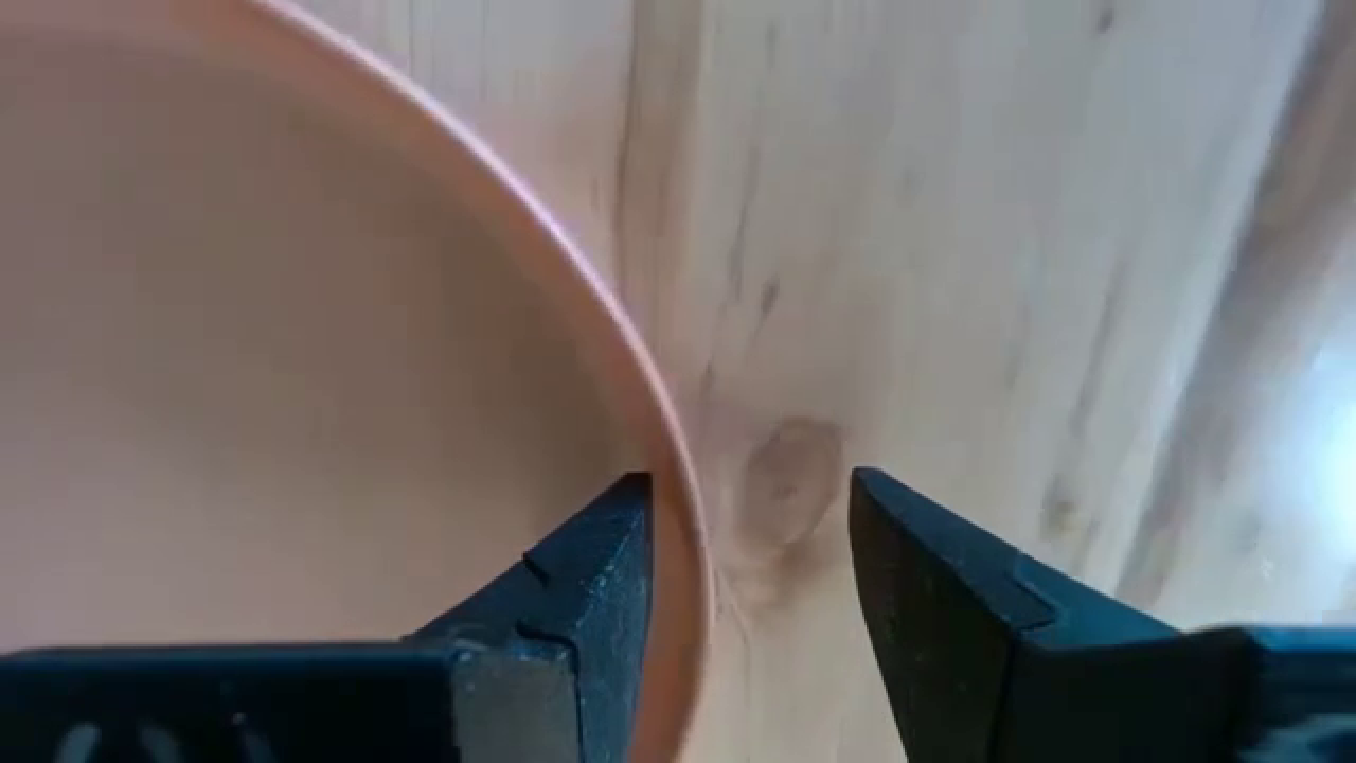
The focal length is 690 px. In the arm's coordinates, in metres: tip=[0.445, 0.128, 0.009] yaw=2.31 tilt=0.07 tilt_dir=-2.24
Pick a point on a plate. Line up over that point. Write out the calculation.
Plate: at (257, 382)
Where the gripper would land: (751, 469)
Offset right in the image ≈ -0.081 m
Offset up in the image ≈ 0.016 m
Image right, in the arm's axes = (cos(yaw), sin(yaw)) = (cos(2.31), sin(2.31)) = (-0.674, 0.739)
Image up, in the arm's axes = (-sin(yaw), cos(yaw)) = (-0.739, -0.674)
Move = offset right * image right + offset up * image up = -0.081 * (-0.674, 0.739) + 0.016 * (-0.739, -0.674) = (0.043, -0.071) m
Goal = tip + move = (0.445, 0.128) + (0.043, -0.071) = (0.488, 0.057) m
Distance to move = sqrt(0.043^2 + (-0.071)^2) = 0.083 m
Lined up to begin with (within 0.02 m)? 0.083 >= 0.02, so no
